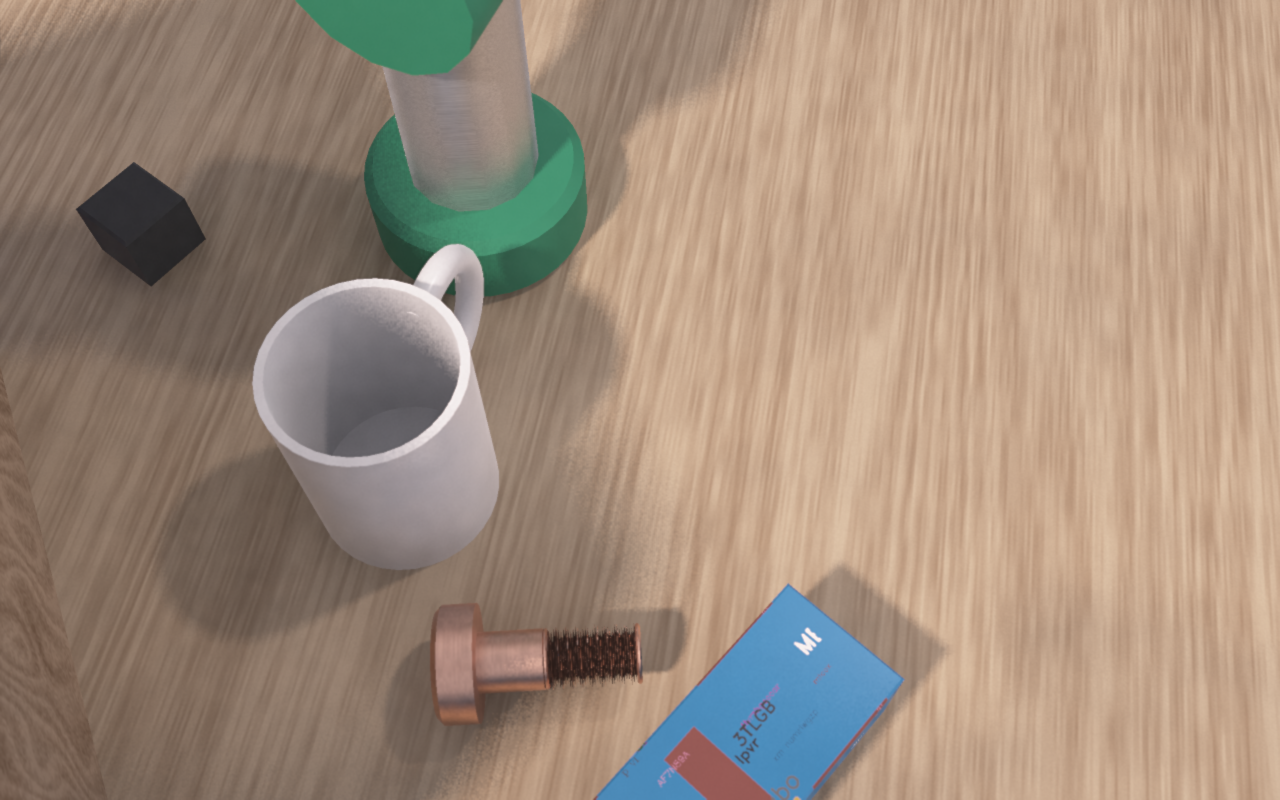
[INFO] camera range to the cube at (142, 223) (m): 0.468
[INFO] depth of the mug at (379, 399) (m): 0.449
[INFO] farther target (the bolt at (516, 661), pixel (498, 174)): pixel (498, 174)
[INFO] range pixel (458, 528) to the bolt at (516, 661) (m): 0.056
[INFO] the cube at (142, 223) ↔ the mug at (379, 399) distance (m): 0.116
